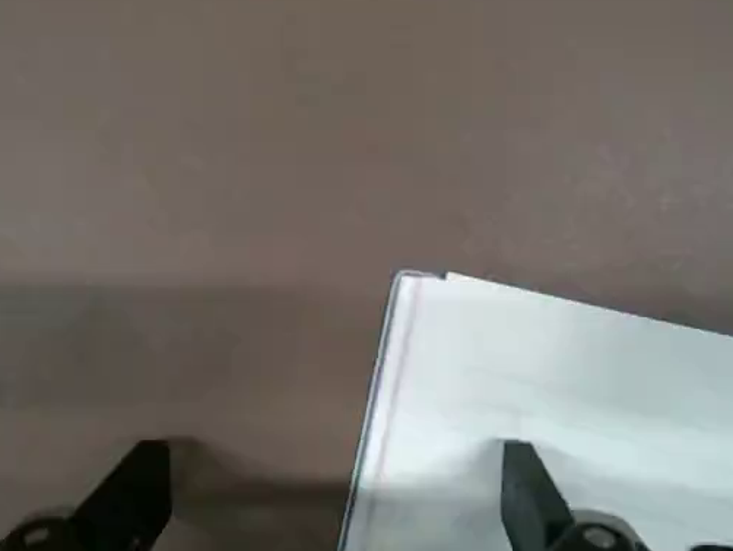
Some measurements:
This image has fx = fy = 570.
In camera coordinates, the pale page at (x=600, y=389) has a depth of 14.0 centimetres.
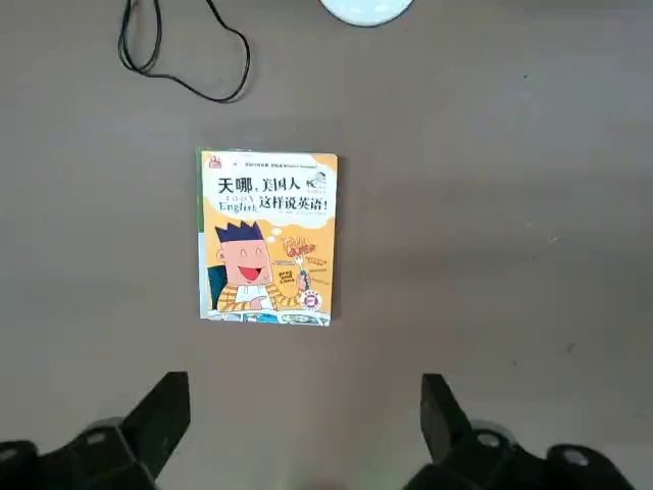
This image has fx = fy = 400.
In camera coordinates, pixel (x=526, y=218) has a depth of 55.2 centimetres.
